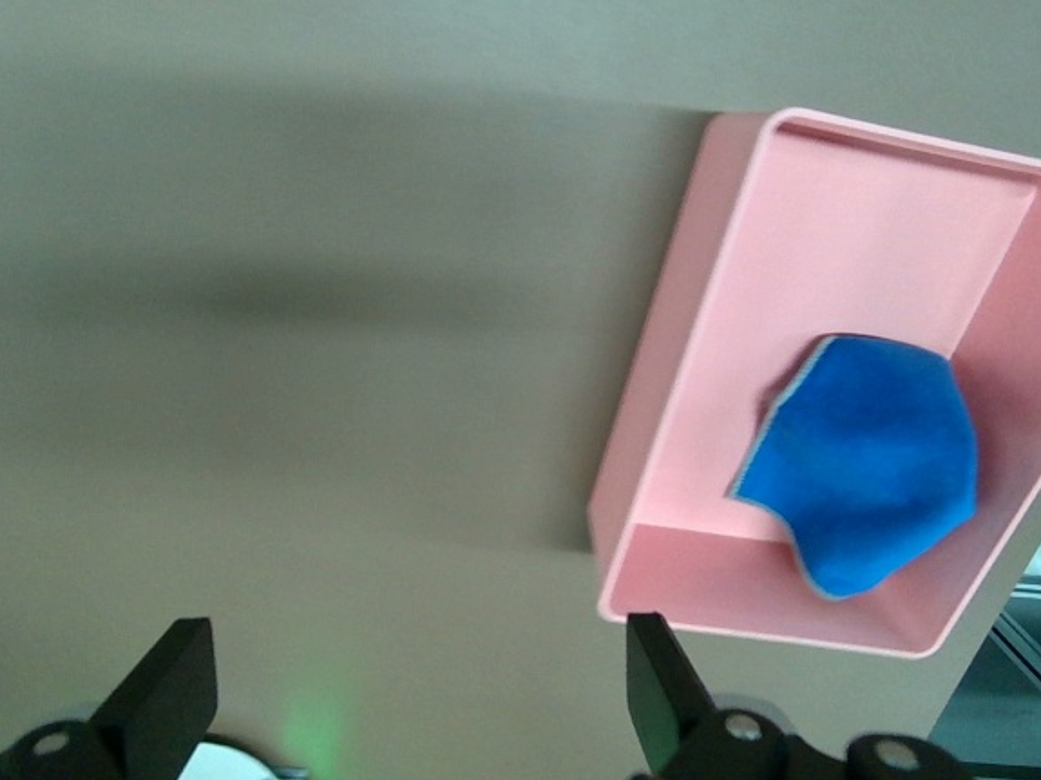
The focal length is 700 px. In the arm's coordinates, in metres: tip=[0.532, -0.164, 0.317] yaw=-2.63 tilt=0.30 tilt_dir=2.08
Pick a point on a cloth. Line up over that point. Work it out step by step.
Cloth: at (873, 458)
Going straight down, the gripper lands at: (447, 261)
Gap right in the picture ≈ 0.280 m
Gap up in the picture ≈ -0.120 m
Picture right, in the arm's axes = (cos(yaw), sin(yaw)) = (cos(-2.63), sin(-2.63)) = (-0.872, -0.490)
Picture up, in the arm's axes = (-sin(yaw), cos(yaw)) = (0.490, -0.872)
Move = gap right × picture right + gap up × picture up = 0.280 × (-0.872, -0.490) + (-0.120) × (0.490, -0.872) = (-0.303, -0.033) m
New position = tip + move = (0.532, -0.164) + (-0.303, -0.033) = (0.229, -0.197) m
Distance to move = √((-0.303)² + (-0.033)²) = 0.305 m
Lined up before the move (within 0.02 m)? 0.305 ≥ 0.02, so no
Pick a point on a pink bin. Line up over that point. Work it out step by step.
Pink bin: at (683, 478)
Going straight down, the gripper lands at: (447, 261)
Gap right in the picture ≈ 0.176 m
Gap up in the picture ≈ -0.171 m
Picture right, in the arm's axes = (cos(yaw), sin(yaw)) = (cos(-2.63), sin(-2.63)) = (-0.872, -0.490)
Picture up, in the arm's axes = (-sin(yaw), cos(yaw)) = (0.490, -0.872)
Move = gap right × picture right + gap up × picture up = 0.176 × (-0.872, -0.490) + (-0.171) × (0.490, -0.872) = (-0.237, 0.063) m
New position = tip + move = (0.532, -0.164) + (-0.237, 0.063) = (0.295, -0.101) m
Distance to move = √((-0.237)² + 0.063²) = 0.245 m
Lined up before the move (within 0.02 m)? 0.245 ≥ 0.02, so no
